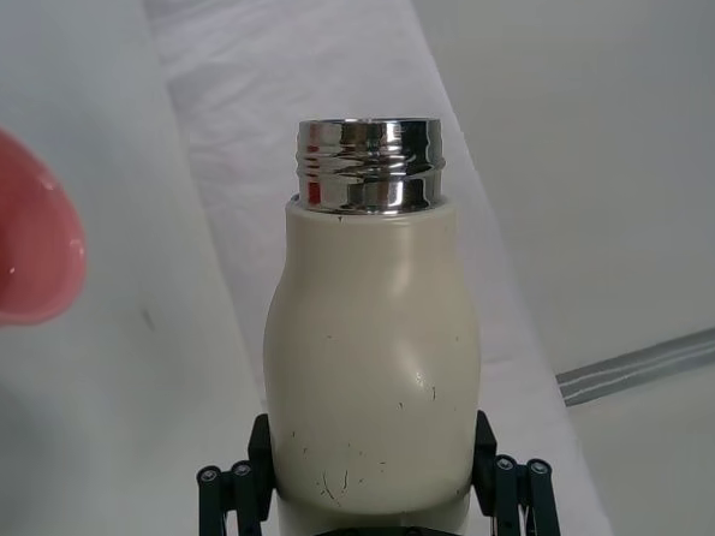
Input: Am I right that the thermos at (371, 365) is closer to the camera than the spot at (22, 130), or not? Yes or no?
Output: Yes.
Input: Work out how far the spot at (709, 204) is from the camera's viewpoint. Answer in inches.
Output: 29.9 in.
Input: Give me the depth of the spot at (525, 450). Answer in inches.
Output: 20.3 in.
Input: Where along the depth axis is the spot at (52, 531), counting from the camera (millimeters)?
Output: 214 mm.
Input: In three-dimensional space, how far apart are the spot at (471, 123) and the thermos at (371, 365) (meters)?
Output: 0.763 m.
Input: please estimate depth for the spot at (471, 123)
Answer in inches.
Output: 31.8 in.
